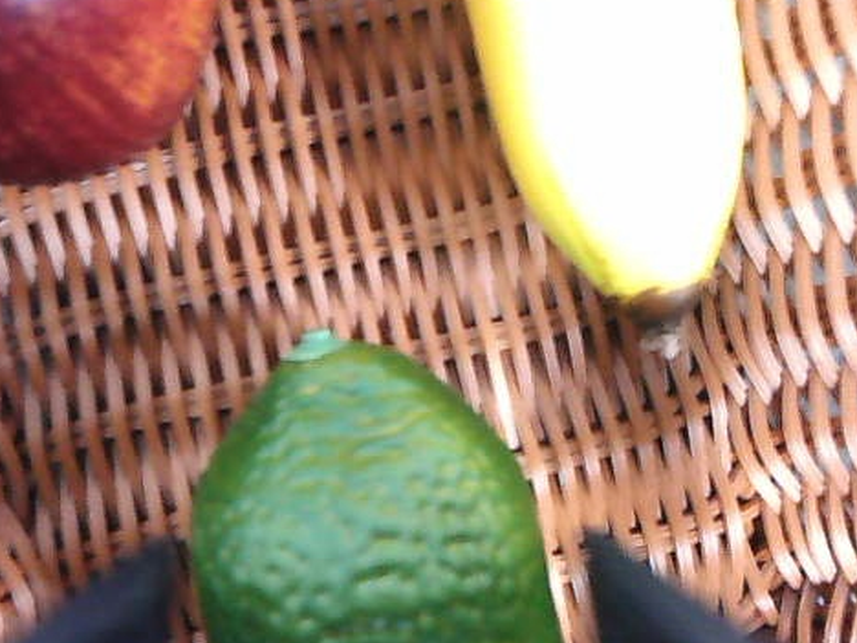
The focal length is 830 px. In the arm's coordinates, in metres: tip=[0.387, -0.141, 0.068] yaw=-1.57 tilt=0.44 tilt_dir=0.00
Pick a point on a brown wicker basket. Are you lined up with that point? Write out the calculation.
Brown wicker basket: pixel (21, 367)
Spot straight below the gripper: (388, 554)
Gap right in the picture ~ -0.068 m
Gap up in the picture ~ 0.030 m
Picture right, in the arm's axes = (cos(yaw), sin(yaw)) = (cos(-1.57), sin(-1.57)) = (0.001, -1.000)
Picture up, in the arm's axes = (-sin(yaw), cos(yaw)) = (1.000, 0.001)
Move = gap right * picture right + gap up * picture up = -0.068 * (0.001, -1.000) + 0.030 * (1.000, 0.001) = (0.030, 0.068) m
Target = tip + move = (0.387, -0.141) + (0.030, 0.068) = (0.417, -0.073) m
Distance to move = sqrt(0.030**2 + 0.068**2) = 0.074 m
Lined up (within 0.02 m)? 0.074 >= 0.02, so no
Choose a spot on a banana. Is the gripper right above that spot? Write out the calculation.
Banana: pixel (601, 13)
Spot straight below the gripper: (388, 554)
Gap right in the picture ~ 0.031 m
Gap up in the picture ~ 0.078 m
Picture right, in the arm's axes = (cos(yaw), sin(yaw)) = (cos(-1.57), sin(-1.57)) = (0.001, -1.000)
Picture up, in the arm's axes = (-sin(yaw), cos(yaw)) = (1.000, 0.001)
Move = gap right * picture right + gap up * picture up = 0.031 * (0.001, -1.000) + 0.078 * (1.000, 0.001) = (0.078, -0.031) m
Target = tip + move = (0.387, -0.141) + (0.078, -0.031) = (0.465, -0.172) m
Distance to move = sqrt(0.078**2 + (-0.031)**2) = 0.084 m
Lined up (within 0.02 m)? 0.084 >= 0.02, so no
